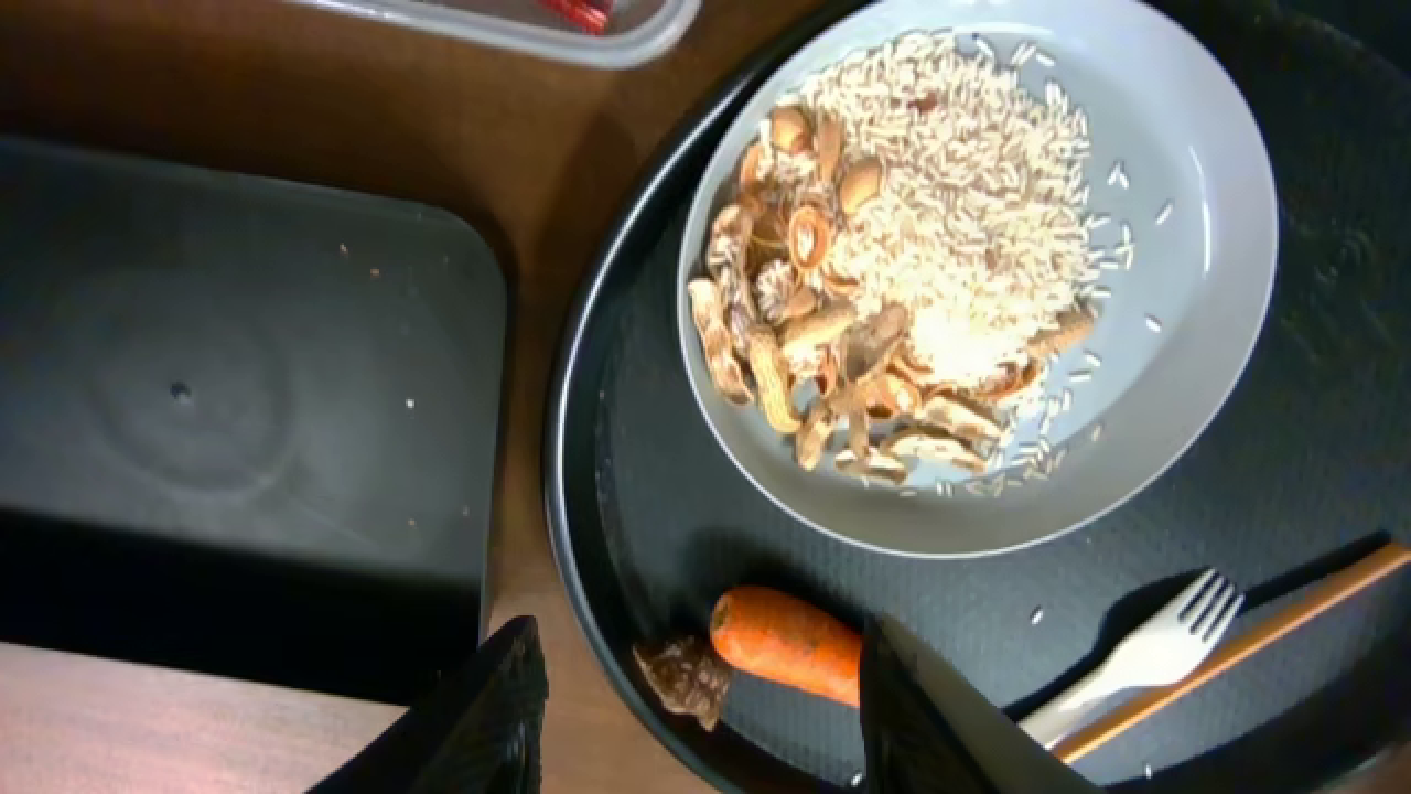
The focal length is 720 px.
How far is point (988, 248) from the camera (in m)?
0.227
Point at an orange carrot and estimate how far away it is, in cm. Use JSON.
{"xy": [783, 640], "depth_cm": 27.4}
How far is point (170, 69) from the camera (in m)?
0.236
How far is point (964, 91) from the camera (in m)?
0.215
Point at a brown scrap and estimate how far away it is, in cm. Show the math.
Location: (684, 680)
Endpoints: (632, 648), (726, 695)
Apparent size = √((726 - 632)² + (695 - 648)²) = 105 px
Actual size ≈ 4.4 cm
Depth = focal length · actual size / apparent size = 720 · 4.4 / 105 = 30.2 cm
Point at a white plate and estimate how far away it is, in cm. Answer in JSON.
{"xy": [1149, 287], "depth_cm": 23.9}
